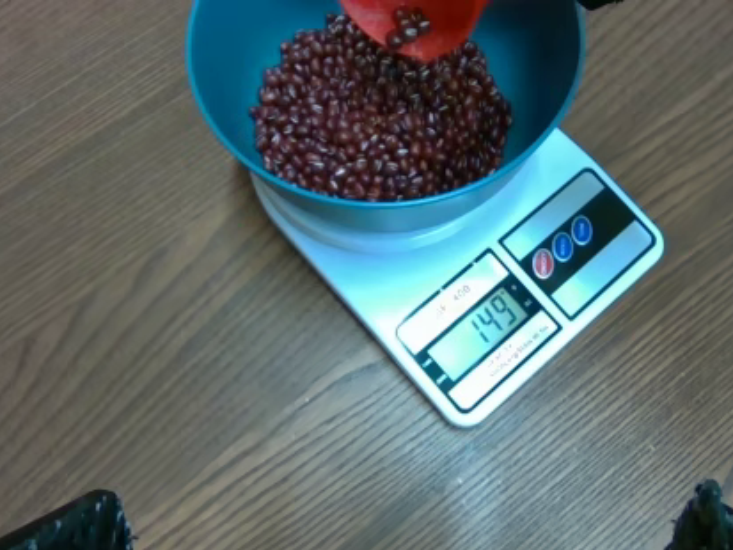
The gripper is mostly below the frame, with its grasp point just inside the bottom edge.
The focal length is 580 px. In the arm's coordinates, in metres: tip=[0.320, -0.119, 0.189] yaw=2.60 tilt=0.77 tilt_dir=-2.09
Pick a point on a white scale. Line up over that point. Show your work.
White scale: pixel (552, 304)
Going straight down, the gripper lands at: (416, 515)
Error right in the image ≈ 0.068 m
Error up in the image ≈ 0.104 m
Image right, in the arm's axes = (cos(yaw), sin(yaw)) = (cos(2.60), sin(2.60)) = (-0.857, 0.516)
Image up, in the arm's axes = (-sin(yaw), cos(yaw)) = (-0.516, -0.857)
Move = error right × image right + error up × image up = 0.068 × (-0.857, 0.516) + 0.104 × (-0.516, -0.857) = (-0.112, -0.054) m
Target = tip + move = (0.320, -0.119) + (-0.112, -0.054) = (0.208, -0.173) m
Length of the move = √((-0.112)² + (-0.054)²) = 0.124 m
Lined up before the move (within 0.02 m)? 0.124 ≥ 0.02, so no
